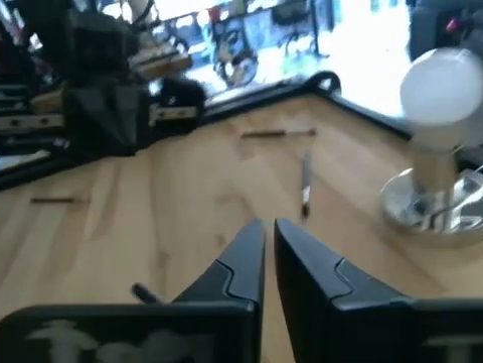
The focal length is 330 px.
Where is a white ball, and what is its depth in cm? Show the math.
Pixel: (444, 85)
Edge pixels: (444, 48), (444, 124)
Span in the image = 124 − 48 = 76 px
Physical span ≈ 5.7 cm
Depth = focal length × physical span / span in the image = 330 × 5.7 / 76 = 24.8 cm
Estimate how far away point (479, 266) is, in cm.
25.7
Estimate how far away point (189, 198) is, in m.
0.45
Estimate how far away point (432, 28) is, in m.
2.88
